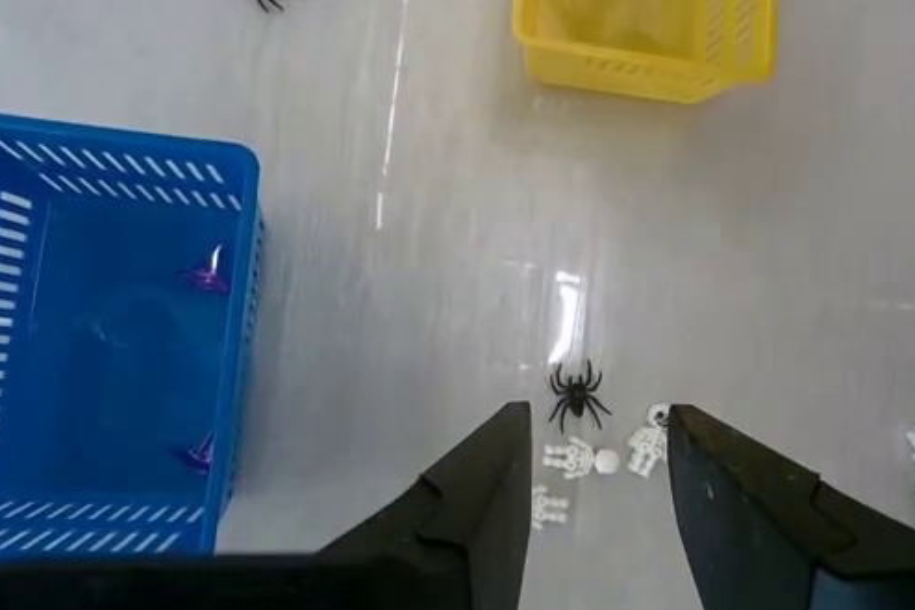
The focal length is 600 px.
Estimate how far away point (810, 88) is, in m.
0.322
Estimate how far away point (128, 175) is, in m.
0.233
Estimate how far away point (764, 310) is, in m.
0.307
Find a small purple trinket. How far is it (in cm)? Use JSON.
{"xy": [202, 275], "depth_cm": 26.0}
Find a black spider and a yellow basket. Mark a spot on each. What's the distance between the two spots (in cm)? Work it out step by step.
Black spider: at (573, 392), depth ≈ 28.6 cm
Yellow basket: at (693, 38), depth ≈ 30.6 cm
Offset in the image plane ≈ 19.0 cm
Depth offset = 30.6 − 28.6 = 2.0 cm
Straight-line distance = √(offset in the image plane² + depth offset²) = √(19.0² + 2.0²) = 19.1 cm
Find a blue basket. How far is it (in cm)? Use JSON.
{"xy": [100, 347], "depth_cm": 25.2}
